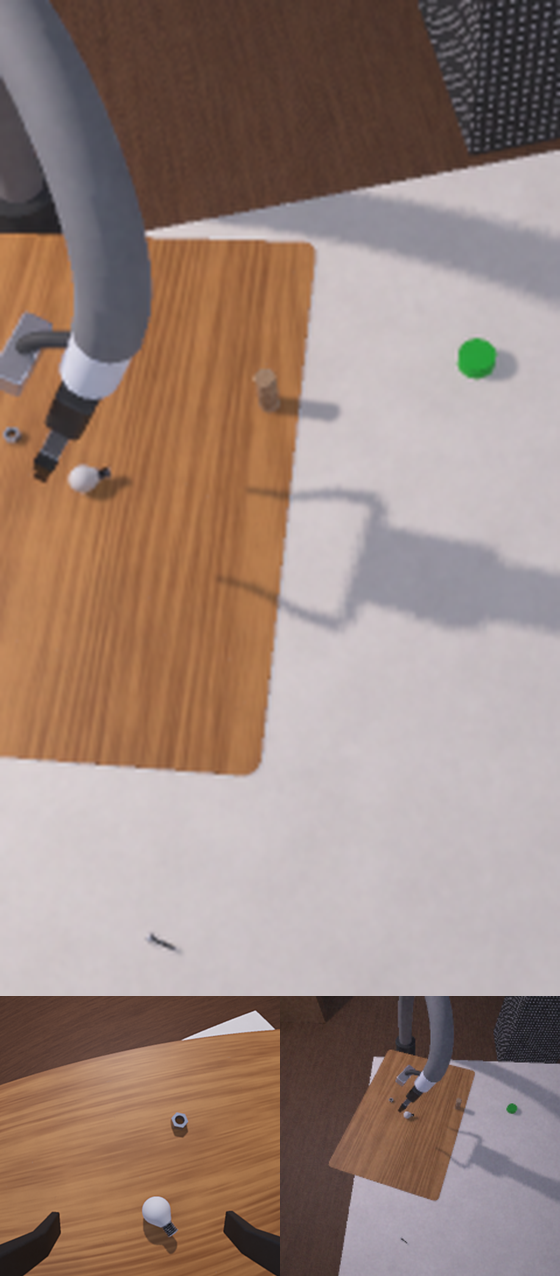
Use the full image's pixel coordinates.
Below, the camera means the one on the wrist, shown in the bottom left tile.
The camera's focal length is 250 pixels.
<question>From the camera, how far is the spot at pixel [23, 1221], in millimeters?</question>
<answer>Approx. 231 millimetres.</answer>
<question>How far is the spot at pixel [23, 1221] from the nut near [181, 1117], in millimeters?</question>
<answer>Approx. 204 millimetres.</answer>
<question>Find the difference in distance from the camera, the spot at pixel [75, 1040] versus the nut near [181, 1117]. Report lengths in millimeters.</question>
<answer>Approx. 1037 millimetres.</answer>
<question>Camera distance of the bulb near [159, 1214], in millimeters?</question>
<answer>Approx. 213 millimetres.</answer>
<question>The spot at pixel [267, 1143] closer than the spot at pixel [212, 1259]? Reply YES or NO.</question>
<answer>NO.</answer>
